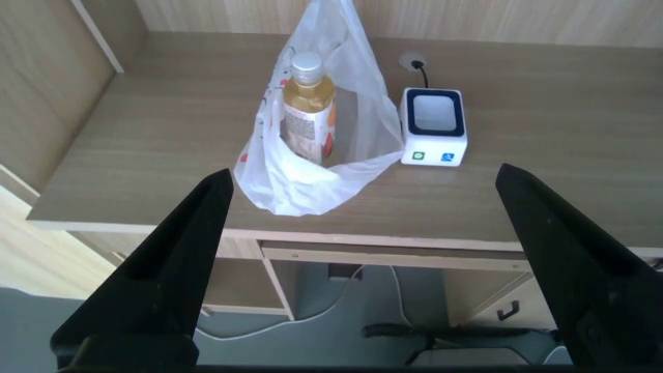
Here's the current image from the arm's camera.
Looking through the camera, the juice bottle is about 41.0 cm away.
